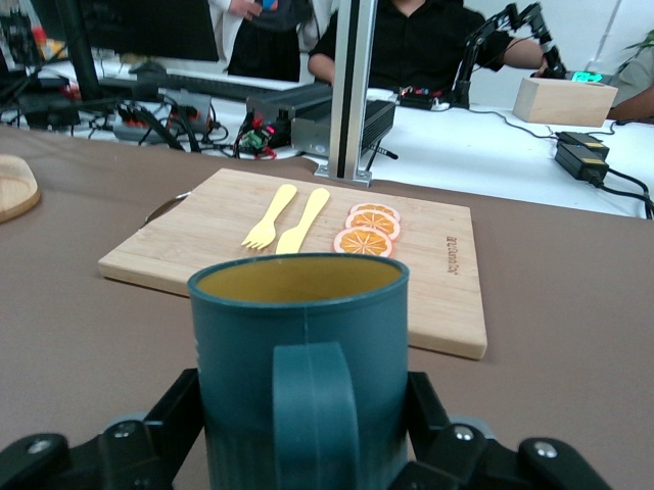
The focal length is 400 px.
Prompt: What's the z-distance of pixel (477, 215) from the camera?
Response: 19.8 in.

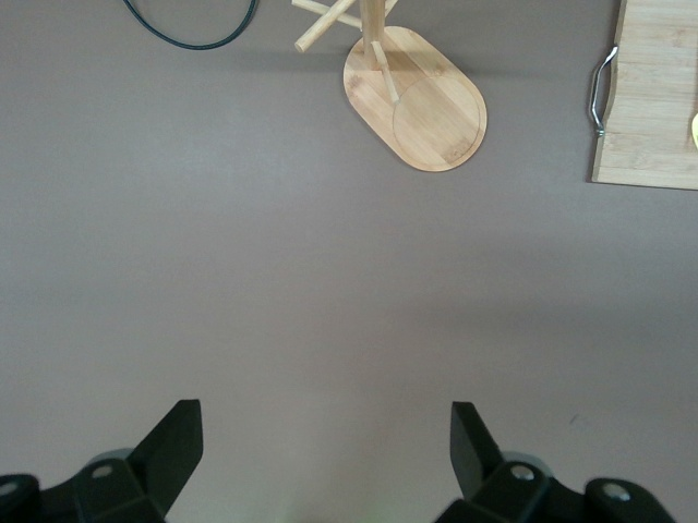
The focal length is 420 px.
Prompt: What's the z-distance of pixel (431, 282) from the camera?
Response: 24.6 in.

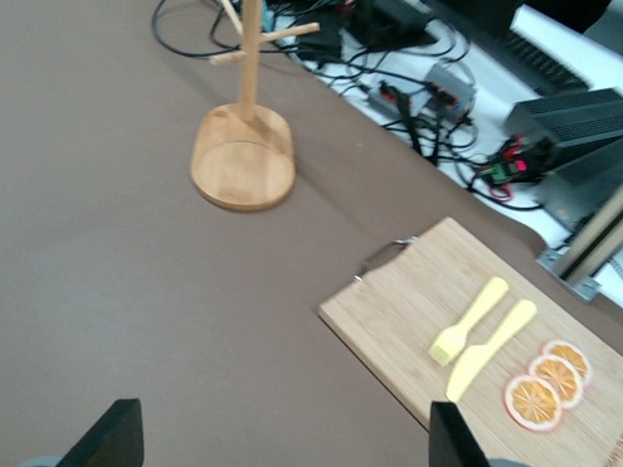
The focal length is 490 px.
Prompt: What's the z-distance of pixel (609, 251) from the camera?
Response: 21.9 in.

